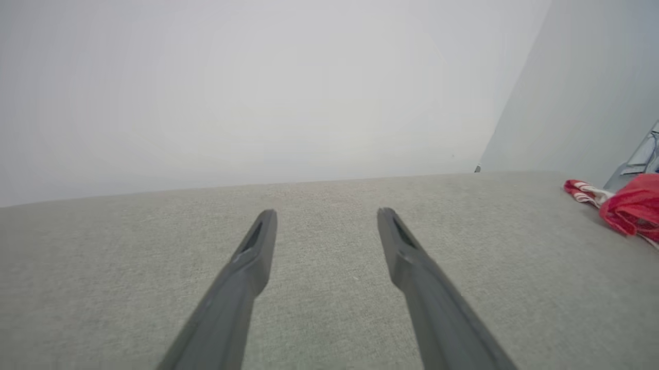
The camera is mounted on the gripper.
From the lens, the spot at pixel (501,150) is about 28.7 in away.
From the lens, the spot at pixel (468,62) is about 21.5 in away.
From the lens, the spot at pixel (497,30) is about 20.7 in away.
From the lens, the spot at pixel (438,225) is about 11.6 in away.
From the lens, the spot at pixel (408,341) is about 6.9 in away.
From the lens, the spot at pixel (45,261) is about 8.4 in away.
